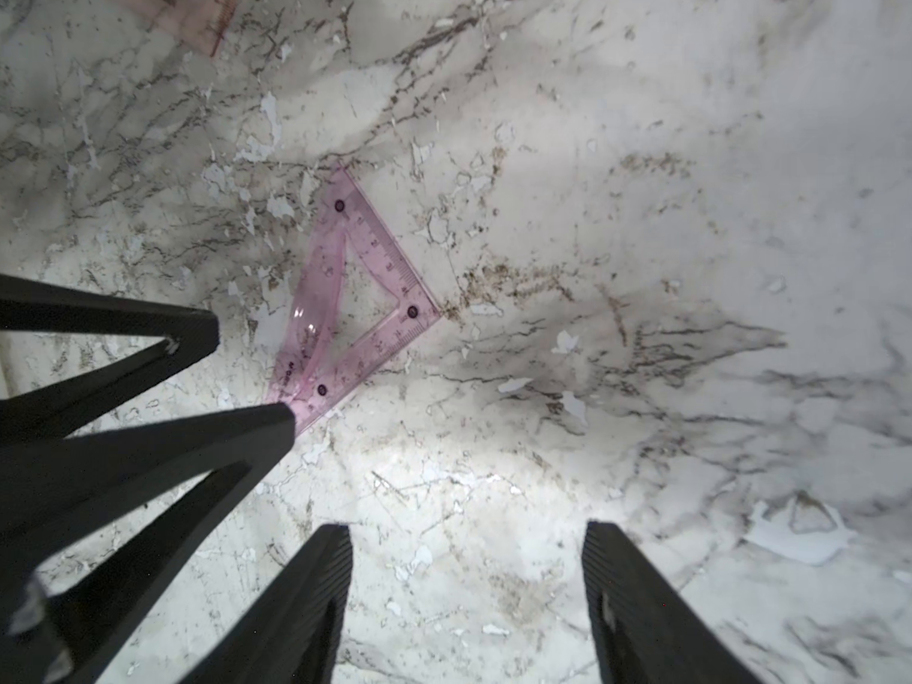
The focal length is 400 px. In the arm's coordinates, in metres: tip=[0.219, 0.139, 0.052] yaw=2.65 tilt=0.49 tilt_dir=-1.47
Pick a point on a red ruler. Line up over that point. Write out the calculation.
Red ruler: at (311, 382)
Spot straight below the gripper: (499, 466)
Gap right in the image ≈ -0.076 m
Gap up in the image ≈ 0.023 m
Image right, in the arm's axes = (cos(yaw), sin(yaw)) = (cos(2.65), sin(2.65)) = (-0.882, 0.472)
Image up, in the arm's axes = (-sin(yaw), cos(yaw)) = (-0.472, -0.882)
Move = gap right × image right + gap up × image up = -0.076 × (-0.882, 0.472) + 0.023 × (-0.472, -0.882) = (0.056, -0.056) m
New position = tip + move = (0.219, 0.139) + (0.056, -0.056) = (0.275, 0.083) m
Length of the move = √(0.056² + (-0.056)²) = 0.079 m
Lined up already (within 0.02 m)? 0.079 ≥ 0.02, so no
